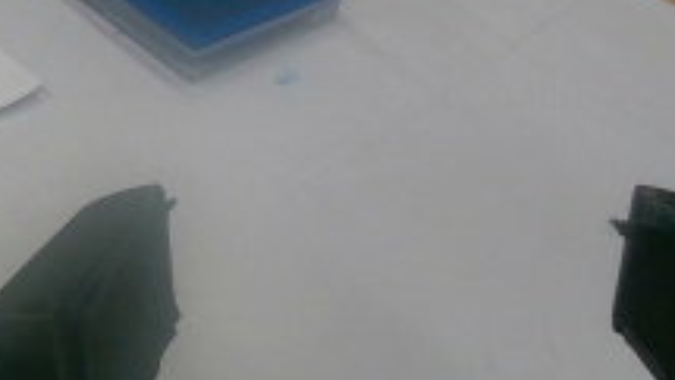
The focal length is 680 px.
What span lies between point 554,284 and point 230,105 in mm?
128

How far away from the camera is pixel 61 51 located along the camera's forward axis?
24.8 cm

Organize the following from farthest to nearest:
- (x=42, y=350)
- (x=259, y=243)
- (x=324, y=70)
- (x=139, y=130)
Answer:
(x=324, y=70) → (x=139, y=130) → (x=259, y=243) → (x=42, y=350)

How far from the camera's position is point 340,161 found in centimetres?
24.2

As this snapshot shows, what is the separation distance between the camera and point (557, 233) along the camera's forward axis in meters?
0.241

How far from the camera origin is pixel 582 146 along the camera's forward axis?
0.285m

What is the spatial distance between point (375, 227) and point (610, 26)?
229mm

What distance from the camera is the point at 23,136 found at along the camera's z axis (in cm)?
21.4

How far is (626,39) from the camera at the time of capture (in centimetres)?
36.9

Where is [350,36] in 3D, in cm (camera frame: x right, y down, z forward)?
(0.6, -6.8, 30.3)

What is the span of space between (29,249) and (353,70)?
0.150m

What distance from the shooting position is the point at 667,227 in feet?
0.291

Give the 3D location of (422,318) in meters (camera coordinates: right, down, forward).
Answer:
(0.025, 0.038, 0.200)

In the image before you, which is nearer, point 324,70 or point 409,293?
point 409,293

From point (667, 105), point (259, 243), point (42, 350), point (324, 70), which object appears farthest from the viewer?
point (667, 105)

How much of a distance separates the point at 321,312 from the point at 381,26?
16.6 cm

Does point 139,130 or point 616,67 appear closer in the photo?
point 139,130

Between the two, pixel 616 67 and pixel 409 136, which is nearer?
pixel 409 136

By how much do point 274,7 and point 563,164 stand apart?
13.1 cm

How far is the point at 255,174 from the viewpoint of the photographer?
0.743ft

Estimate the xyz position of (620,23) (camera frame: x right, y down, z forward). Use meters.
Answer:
(0.158, -0.093, 0.382)

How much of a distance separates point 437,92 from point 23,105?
158 mm

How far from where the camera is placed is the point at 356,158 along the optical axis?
0.245m
